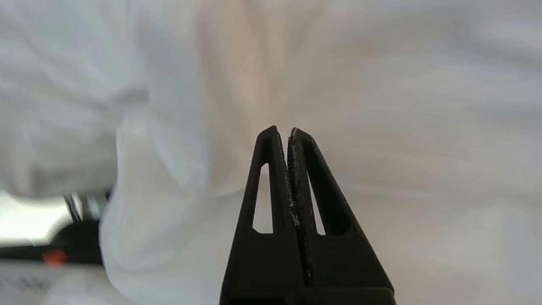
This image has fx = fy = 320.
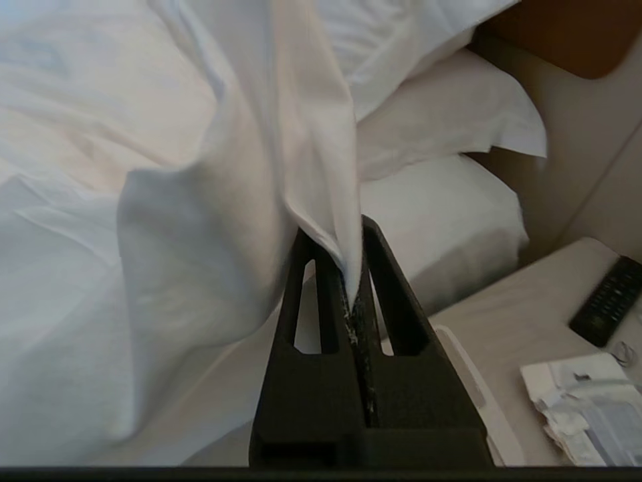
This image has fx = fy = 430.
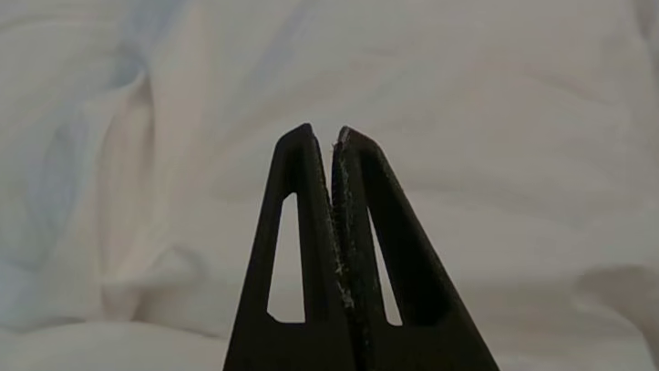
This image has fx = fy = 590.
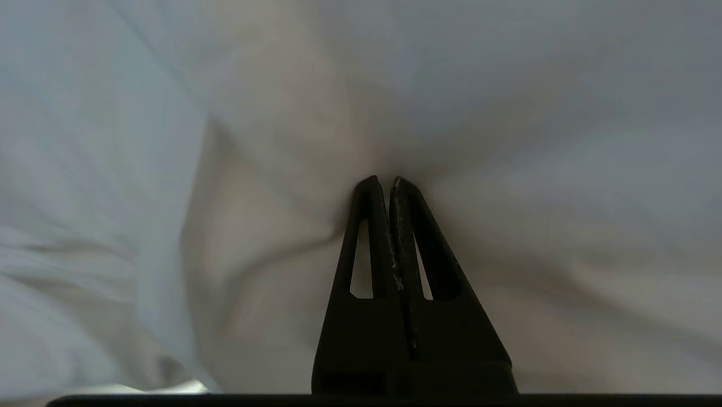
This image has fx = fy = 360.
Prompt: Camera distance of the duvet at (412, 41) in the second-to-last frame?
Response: Around 34cm

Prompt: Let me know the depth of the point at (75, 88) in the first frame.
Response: Around 23cm

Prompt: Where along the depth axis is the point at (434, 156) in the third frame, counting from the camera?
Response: Around 31cm

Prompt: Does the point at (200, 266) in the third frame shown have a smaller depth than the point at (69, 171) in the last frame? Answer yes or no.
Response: No

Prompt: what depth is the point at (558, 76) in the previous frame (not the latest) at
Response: Around 35cm

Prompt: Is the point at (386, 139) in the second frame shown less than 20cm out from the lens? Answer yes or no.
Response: No

